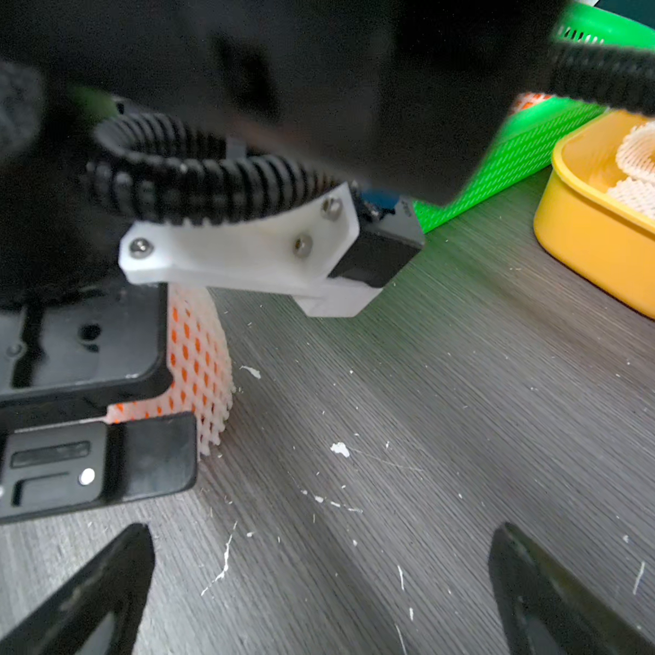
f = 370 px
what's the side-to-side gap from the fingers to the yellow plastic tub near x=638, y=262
Right by 20.5 cm
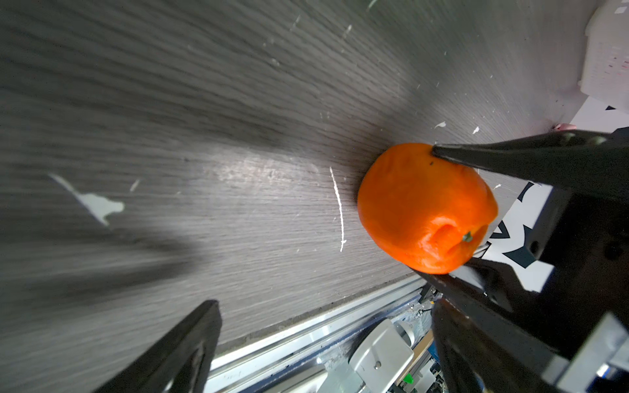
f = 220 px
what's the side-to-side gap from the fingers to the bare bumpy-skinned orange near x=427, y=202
Right by 5.2 cm
